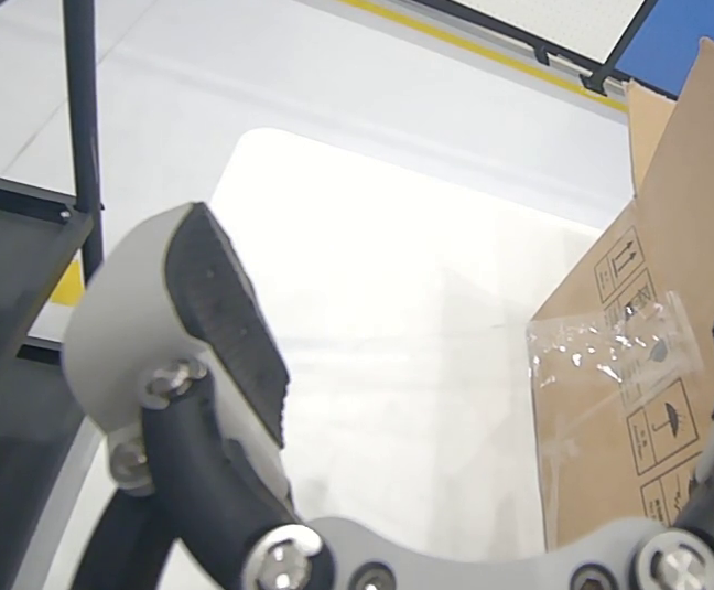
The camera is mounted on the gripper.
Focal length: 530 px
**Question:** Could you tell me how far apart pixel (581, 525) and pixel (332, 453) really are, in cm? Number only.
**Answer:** 15.7

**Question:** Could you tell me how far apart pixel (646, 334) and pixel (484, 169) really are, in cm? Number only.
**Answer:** 151.6

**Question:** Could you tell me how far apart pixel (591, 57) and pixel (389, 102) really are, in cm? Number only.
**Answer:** 124.9

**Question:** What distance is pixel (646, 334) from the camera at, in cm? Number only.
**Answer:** 28.3

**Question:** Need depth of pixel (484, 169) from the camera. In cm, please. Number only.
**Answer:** 171.0

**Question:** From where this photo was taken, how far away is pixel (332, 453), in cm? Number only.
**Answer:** 34.6

